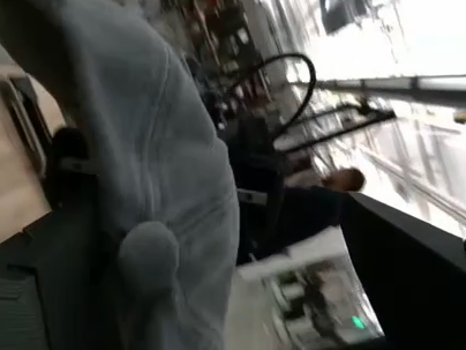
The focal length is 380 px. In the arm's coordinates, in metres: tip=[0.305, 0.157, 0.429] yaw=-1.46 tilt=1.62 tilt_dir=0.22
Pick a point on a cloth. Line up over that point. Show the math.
Cloth: pixel (90, 50)
Going straight down, the gripper lands: left of the image
Offset right in the image ~ -0.059 m, after correcting for the viewing angle (in raw pixels, the point is right of the landing spot)
Offset up in the image ~ 0.002 m
Image right, in the arm's axes = (cos(yaw), sin(yaw)) = (cos(-1.46), sin(-1.46)) = (0.111, -0.994)
Image up, in the arm's axes = (-sin(yaw), cos(yaw)) = (0.994, 0.111)
Move = offset right * image right + offset up * image up = -0.059 * (0.111, -0.994) + 0.002 * (0.994, 0.111) = (-0.005, 0.059) m
Target = tip + move = (0.305, 0.157) + (-0.005, 0.059) = (0.300, 0.216) m
Length of the move = sqrt((-0.005)**2 + 0.059**2) = 0.059 m
Lined up already (within 0.02 m)? 0.059 >= 0.02, so no
